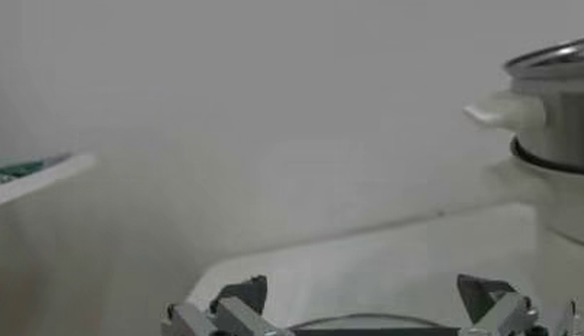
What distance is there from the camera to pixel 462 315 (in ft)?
1.431

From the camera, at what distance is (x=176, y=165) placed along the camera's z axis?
73.5 centimetres

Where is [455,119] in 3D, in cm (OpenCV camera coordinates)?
(23.2, -6.8, 65.7)

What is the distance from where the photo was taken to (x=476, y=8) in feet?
2.024

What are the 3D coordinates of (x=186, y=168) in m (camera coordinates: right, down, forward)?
(-0.155, 0.000, 0.733)

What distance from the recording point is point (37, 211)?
785 mm

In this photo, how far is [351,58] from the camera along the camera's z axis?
0.660 metres

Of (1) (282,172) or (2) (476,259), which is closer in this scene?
(2) (476,259)

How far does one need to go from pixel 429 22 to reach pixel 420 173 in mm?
211

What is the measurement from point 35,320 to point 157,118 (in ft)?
1.357

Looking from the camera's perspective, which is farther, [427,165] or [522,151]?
[427,165]

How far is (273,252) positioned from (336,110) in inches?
9.09

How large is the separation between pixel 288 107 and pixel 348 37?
130 mm

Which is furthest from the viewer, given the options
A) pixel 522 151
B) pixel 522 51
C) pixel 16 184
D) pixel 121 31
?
pixel 121 31

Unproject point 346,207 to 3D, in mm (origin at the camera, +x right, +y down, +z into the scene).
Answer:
(83, 59, 710)

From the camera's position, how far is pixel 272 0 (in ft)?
2.159

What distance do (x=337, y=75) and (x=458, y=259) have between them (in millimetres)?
298

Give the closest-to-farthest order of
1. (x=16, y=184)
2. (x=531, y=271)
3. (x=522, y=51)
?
(x=531, y=271), (x=16, y=184), (x=522, y=51)

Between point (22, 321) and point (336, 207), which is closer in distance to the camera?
point (336, 207)

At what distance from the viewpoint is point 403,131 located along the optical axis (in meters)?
0.672

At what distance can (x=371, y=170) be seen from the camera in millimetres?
692

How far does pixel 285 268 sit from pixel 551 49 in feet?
1.383

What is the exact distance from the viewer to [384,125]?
67.4 cm
